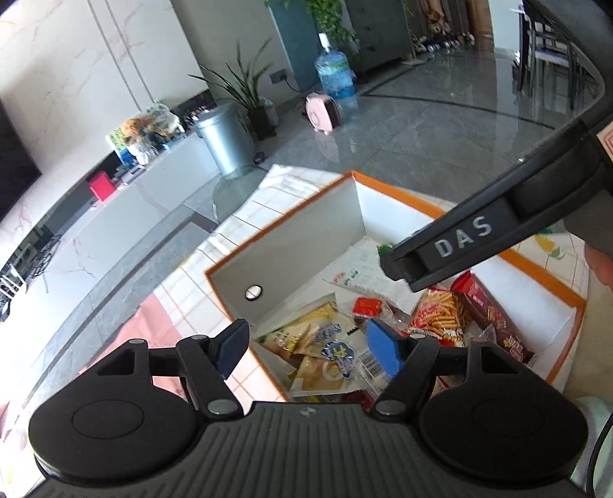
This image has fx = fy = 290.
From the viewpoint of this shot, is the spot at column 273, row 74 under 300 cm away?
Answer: Yes.
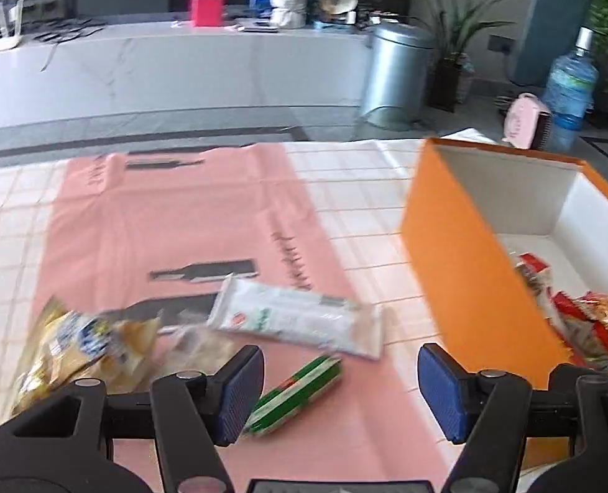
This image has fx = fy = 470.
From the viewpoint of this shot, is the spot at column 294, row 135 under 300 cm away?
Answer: Yes.
